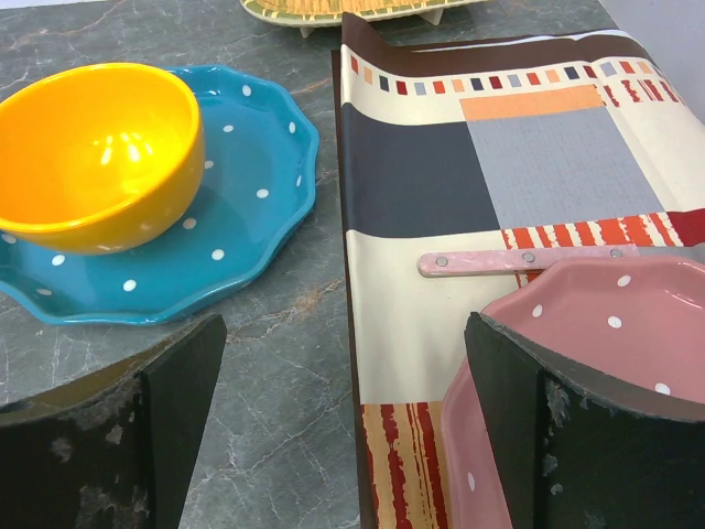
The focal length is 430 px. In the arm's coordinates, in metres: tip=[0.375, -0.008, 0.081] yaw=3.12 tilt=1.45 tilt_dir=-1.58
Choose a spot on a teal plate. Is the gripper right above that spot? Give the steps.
Teal plate: pixel (255, 165)
Spot straight below the gripper: (350, 385)
Error right in the picture ≈ -0.059 m
Error up in the picture ≈ 0.136 m
Picture right, in the arm's axes = (cos(yaw), sin(yaw)) = (cos(3.12), sin(3.12)) = (-1.000, 0.022)
Picture up, in the arm's axes = (-sin(yaw), cos(yaw)) = (-0.022, -1.000)
Move = error right × picture right + error up × picture up = -0.059 × (-1.000, 0.022) + 0.136 × (-0.022, -1.000) = (0.056, -0.137) m
New position = tip + move = (0.375, -0.008) + (0.056, -0.137) = (0.431, -0.145) m
Length of the move = √(0.056² + (-0.137)²) = 0.148 m
Lined up (within 0.02 m)? 0.148 ≥ 0.02, so no
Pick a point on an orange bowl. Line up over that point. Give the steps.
Orange bowl: pixel (100, 149)
Spot straight below the gripper: (350, 385)
Error right in the picture ≈ -0.138 m
Error up in the picture ≈ 0.120 m
Picture right, in the arm's axes = (cos(yaw), sin(yaw)) = (cos(3.12), sin(3.12)) = (-1.000, 0.022)
Picture up, in the arm's axes = (-sin(yaw), cos(yaw)) = (-0.022, -1.000)
Move = error right × picture right + error up × picture up = -0.138 × (-1.000, 0.022) + 0.120 × (-0.022, -1.000) = (0.135, -0.123) m
New position = tip + move = (0.375, -0.008) + (0.135, -0.123) = (0.510, -0.131) m
Length of the move = √(0.135² + (-0.123)²) = 0.183 m
Lined up before the move (within 0.02 m)? 0.183 ≥ 0.02, so no
